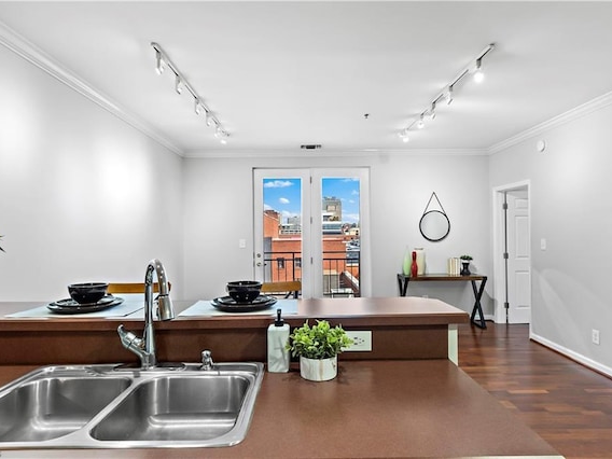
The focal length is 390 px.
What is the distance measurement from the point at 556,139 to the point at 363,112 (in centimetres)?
214

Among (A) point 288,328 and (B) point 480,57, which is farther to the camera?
(B) point 480,57

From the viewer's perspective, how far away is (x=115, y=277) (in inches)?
135

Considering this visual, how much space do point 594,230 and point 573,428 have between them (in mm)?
1920

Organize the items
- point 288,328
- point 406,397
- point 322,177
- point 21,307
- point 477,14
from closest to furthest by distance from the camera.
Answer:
1. point 406,397
2. point 288,328
3. point 21,307
4. point 477,14
5. point 322,177

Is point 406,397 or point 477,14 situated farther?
point 477,14

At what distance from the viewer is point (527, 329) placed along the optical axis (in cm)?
518

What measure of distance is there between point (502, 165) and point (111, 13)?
16.2 ft

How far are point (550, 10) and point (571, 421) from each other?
2.57 m

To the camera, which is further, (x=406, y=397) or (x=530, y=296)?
(x=530, y=296)

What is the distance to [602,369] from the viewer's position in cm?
353

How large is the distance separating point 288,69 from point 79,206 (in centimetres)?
187

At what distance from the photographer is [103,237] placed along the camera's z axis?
10.7 ft

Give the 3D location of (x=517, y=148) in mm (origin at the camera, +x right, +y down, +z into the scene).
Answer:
(2659, -1022, 4910)

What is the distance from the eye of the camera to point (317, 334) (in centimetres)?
116

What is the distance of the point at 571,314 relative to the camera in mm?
3955

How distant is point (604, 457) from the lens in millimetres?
2229

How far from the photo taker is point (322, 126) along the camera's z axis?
4.30 metres

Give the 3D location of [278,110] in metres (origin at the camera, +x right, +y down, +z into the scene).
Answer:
(-0.26, -1.14, 3.69)

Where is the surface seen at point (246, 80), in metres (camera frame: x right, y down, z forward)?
(-0.46, -1.14, 2.95)

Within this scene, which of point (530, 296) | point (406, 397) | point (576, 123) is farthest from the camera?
point (530, 296)

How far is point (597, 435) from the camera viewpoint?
8.10 feet

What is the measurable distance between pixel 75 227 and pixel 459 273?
4.73 m
